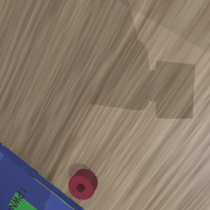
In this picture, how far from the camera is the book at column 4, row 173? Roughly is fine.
From the viewpoint of this photo, the book at column 4, row 173 is 23 cm away.
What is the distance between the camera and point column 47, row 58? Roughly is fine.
Relative to the camera, point column 47, row 58 sits at a depth of 21 cm.
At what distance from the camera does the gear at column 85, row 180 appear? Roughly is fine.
The gear at column 85, row 180 is at a depth of 21 cm.
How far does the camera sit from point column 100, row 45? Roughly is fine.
From the viewpoint of this photo, point column 100, row 45 is 19 cm away.
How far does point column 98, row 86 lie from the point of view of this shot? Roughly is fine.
The depth of point column 98, row 86 is 20 cm.
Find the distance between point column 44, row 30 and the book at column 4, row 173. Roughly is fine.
Point column 44, row 30 and the book at column 4, row 173 are 14 cm apart.
